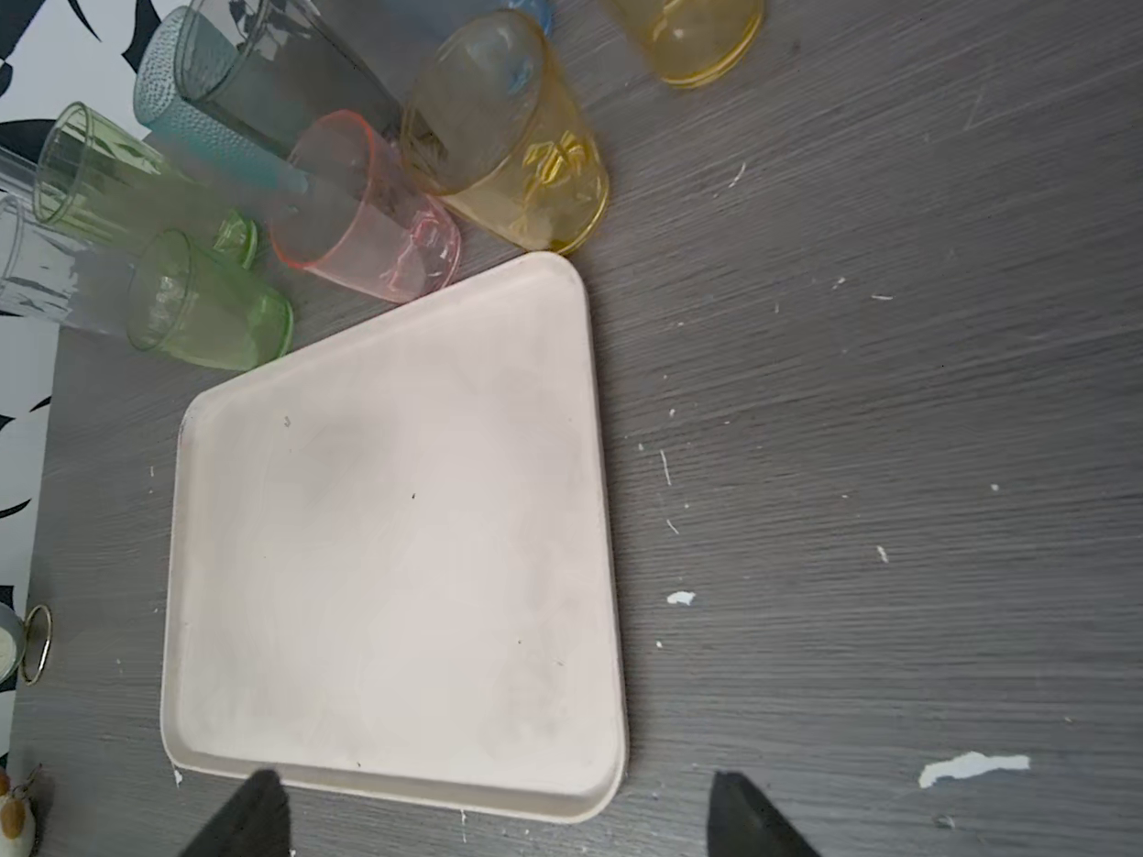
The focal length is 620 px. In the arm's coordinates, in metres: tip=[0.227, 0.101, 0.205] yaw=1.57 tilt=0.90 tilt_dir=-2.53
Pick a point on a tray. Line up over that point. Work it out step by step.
Tray: pixel (390, 542)
Going straight down, the gripper lands at: (799, 683)
Gap right in the image ≈ -0.226 m
Gap up in the image ≈ 0.064 m
Image right, in the arm's axes = (cos(yaw), sin(yaw)) = (cos(1.57), sin(1.57)) = (0.001, 1.000)
Image up, in the arm's axes = (-sin(yaw), cos(yaw)) = (-1.000, 0.001)
Move = gap right * image right + gap up * image up = -0.226 * (0.001, 1.000) + 0.064 * (-1.000, 0.001) = (-0.064, -0.226) m
New position = tip + move = (0.227, 0.101) + (-0.064, -0.226) = (0.163, -0.125) m
Length of the move = sqrt((-0.064)^2 + (-0.226)^2) = 0.235 m
Lined up before the move (within 0.02 m)? 0.235 >= 0.02, so no
